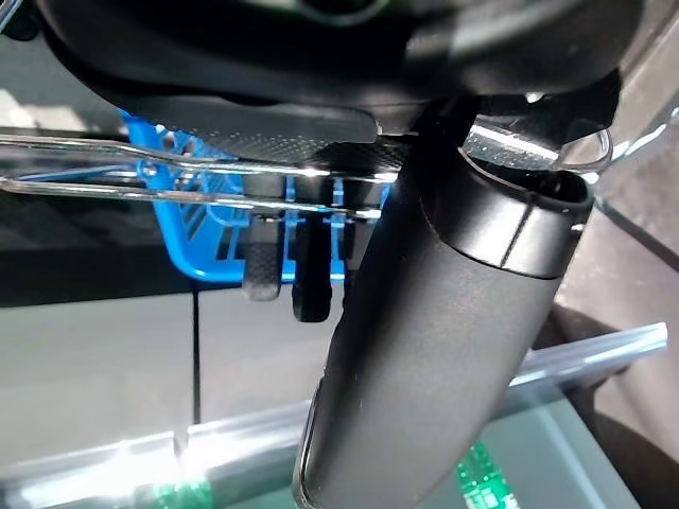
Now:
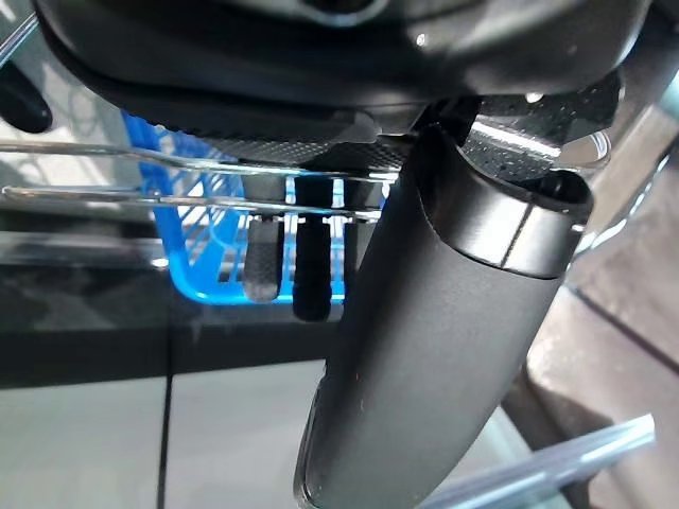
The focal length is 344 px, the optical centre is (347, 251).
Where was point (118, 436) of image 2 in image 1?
[151, 342]
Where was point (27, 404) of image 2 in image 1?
[67, 315]
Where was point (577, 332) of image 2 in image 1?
[598, 248]
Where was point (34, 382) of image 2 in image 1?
[71, 297]
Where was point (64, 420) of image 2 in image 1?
[101, 329]
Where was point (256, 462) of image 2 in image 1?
[277, 364]
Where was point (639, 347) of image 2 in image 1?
[662, 261]
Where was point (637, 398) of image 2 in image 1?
[653, 311]
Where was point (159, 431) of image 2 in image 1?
[188, 337]
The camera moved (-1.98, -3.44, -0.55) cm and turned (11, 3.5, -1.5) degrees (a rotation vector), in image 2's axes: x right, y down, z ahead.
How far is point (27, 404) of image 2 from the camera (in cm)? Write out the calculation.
In image 1: (67, 315)
Lens distortion: small
Without the rotation = (67, 315) rotated by (-11, -3.5, 1.5) degrees = (10, 384)
Shift in y = 384 - 404 = -20 px
Pixels from centre = 384 - 251 = 133 px
Depth = (focal length · move down - pixels from centre · move ahead) / shift = (344 · (-3.44) - 133 · (-0.55)) / (-20) = (-1183.36 - (-73.15)) / (-20) = -1110.21 / (-20) = 55.5 cm
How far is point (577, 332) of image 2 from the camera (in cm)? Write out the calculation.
In image 1: (598, 248)
Lens distortion: small
Without the rotation = (598, 248) rotated by (-11, -3.5, 1.5) degrees = (570, 320)
Shift in y = 320 - 332 = -12 px
Pixels from centre = 320 - 251 = 69 px
Depth = (focal length · move down - pixels from centre · move ahead) / shift = (344 · (-3.44) - 69 · (-0.55)) / (-12) = (-1183.36 - (-37.95)) / (-12) = -1145.41 / (-12) = 95.5 cm
